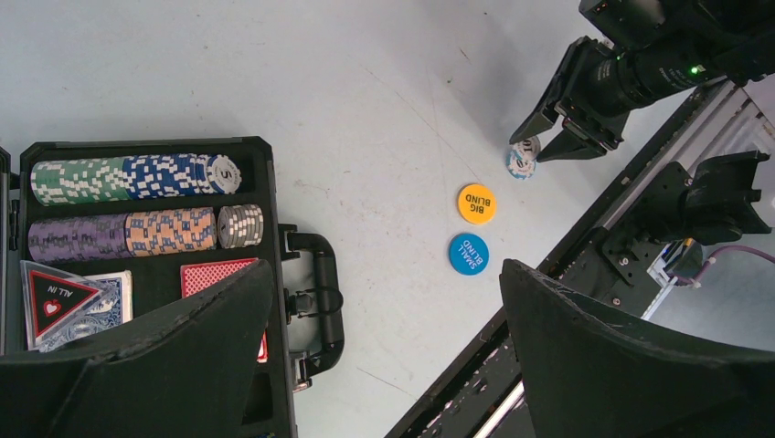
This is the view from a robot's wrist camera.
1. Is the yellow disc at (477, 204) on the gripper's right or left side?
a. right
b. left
a
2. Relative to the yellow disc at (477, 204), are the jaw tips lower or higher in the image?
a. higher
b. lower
b
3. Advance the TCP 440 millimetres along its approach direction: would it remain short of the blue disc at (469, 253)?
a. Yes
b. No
b
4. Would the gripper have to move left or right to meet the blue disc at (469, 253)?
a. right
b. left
a
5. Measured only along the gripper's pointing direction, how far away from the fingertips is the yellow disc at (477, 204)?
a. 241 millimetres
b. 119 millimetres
a
